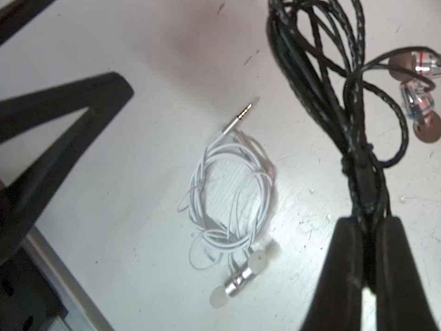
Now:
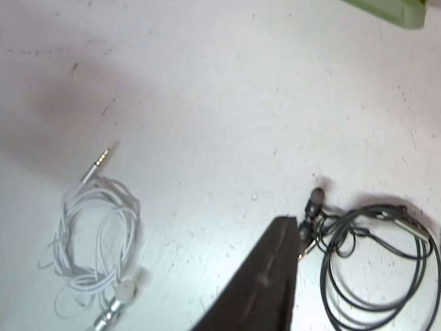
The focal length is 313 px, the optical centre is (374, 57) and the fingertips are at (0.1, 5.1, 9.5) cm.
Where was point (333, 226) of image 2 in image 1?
out of view
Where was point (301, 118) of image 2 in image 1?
out of view
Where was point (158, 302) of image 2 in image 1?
[286, 281]
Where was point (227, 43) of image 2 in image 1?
[386, 13]
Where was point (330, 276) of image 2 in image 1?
out of view
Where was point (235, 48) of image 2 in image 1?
[395, 21]
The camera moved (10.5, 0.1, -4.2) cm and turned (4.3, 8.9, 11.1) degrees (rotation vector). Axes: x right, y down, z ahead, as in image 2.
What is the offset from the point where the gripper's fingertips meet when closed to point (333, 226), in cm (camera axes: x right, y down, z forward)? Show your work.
Match in image 1: out of view, so can't triangulate
Depth: about 24.4 cm
Right of the camera: about -3.2 cm
Down from the camera: about 12.3 cm
Offset = (right, down, depth) - fingertips = (-3.2, 12.3, 24.4) - (0.1, 5.1, 9.5) = (-3.3, 7.2, 14.9) cm
If I closed now, would that point be between the fingertips? no
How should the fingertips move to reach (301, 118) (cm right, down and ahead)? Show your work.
Match in image 1: out of view, so can't triangulate
Depth: about 27.5 cm
Right of the camera: about -6.5 cm
Down from the camera: about 5.0 cm
Offset = (right, down, depth) - fingertips = (-6.5, 5.0, 27.5) - (0.1, 5.1, 9.5) = (-6.6, -0.1, 18.0) cm
If I closed now, would that point be between the fingertips? no
